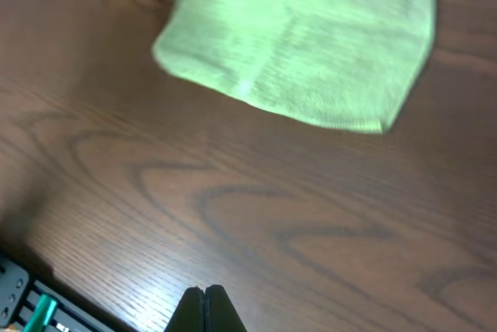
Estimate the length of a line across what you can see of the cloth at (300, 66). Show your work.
Physical size ≈ 30.0 cm
Endpoints: (161, 66), (422, 66)
Apparent size = 422 - 161 = 261 px
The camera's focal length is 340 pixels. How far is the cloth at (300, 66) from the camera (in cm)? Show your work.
Depth = focal length * physical size / apparent size = 340 * 30.0 / 261 = 39.1 cm
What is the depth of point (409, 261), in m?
0.312
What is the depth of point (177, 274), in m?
0.376
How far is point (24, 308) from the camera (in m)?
0.399
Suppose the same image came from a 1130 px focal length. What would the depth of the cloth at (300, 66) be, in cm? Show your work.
Depth = focal length * physical size / apparent size = 1130 * 30.0 / 261 = 129.9 cm
